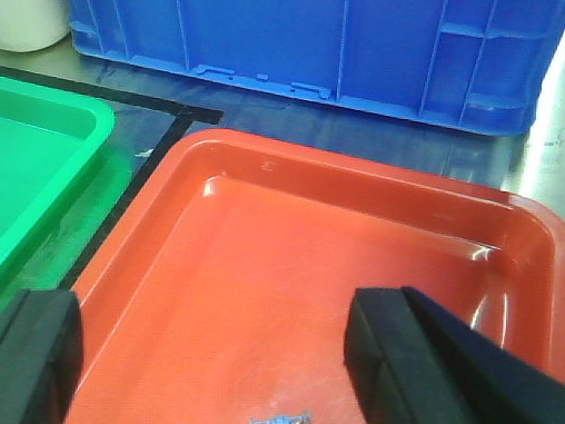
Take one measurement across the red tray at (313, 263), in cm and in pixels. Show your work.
Real size: about 17.3 cm
Edges: (313, 149), (313, 418)
Size in the image = 418 - 149 = 269 px
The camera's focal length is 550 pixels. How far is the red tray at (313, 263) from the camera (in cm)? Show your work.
Depth = focal length * real size / size in the image = 550 * 17.3 / 269 = 35.4 cm
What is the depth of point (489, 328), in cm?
31.4
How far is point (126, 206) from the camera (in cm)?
40.6
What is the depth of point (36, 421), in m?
0.080
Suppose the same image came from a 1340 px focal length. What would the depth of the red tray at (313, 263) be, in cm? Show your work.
Depth = focal length * real size / size in the image = 1340 * 17.3 / 269 = 86.2 cm
